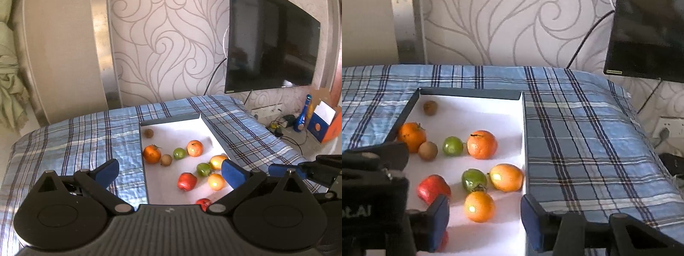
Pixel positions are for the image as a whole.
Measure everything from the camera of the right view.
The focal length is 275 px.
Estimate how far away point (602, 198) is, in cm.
30.0
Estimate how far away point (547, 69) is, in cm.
54.5
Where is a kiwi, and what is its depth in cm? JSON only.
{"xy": [428, 150], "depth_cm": 33.8}
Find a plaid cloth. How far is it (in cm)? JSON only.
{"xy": [583, 143], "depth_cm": 38.2}
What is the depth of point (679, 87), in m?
0.700
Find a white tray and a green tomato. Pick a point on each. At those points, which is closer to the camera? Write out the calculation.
White tray: at (469, 93), depth ≈ 43.1 cm
Green tomato: at (474, 180), depth ≈ 29.1 cm
Comparison: 29.1 < 43.1
Answer: green tomato
